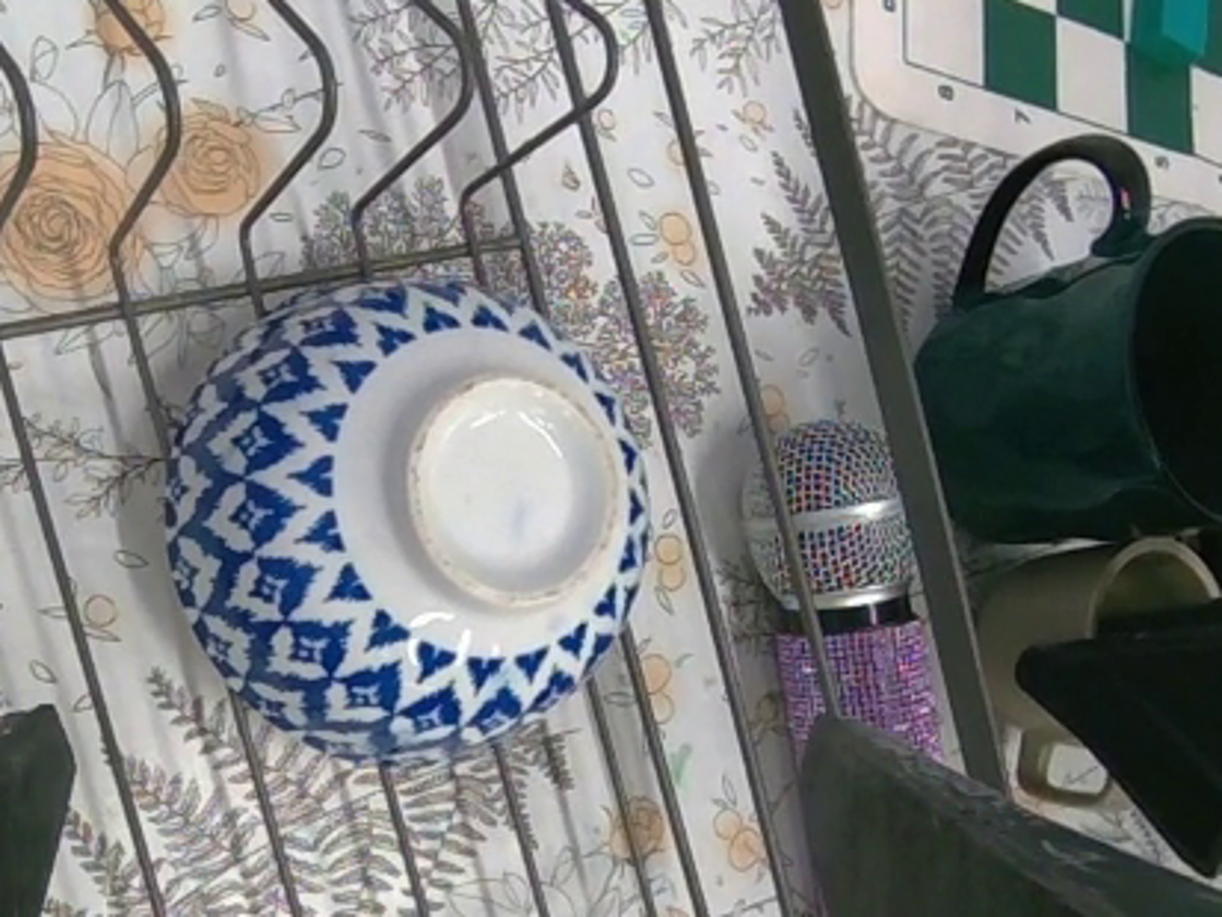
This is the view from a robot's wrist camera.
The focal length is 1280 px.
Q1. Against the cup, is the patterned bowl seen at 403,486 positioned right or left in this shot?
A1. left

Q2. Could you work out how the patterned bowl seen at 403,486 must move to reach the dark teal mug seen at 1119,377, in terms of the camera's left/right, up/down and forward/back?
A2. right 18.9 centimetres, then up 3.6 centimetres, then forward 8.5 centimetres

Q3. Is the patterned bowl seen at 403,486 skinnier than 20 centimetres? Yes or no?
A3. yes

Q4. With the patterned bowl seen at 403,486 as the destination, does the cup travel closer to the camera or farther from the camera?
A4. closer

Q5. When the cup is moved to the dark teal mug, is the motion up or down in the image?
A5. up

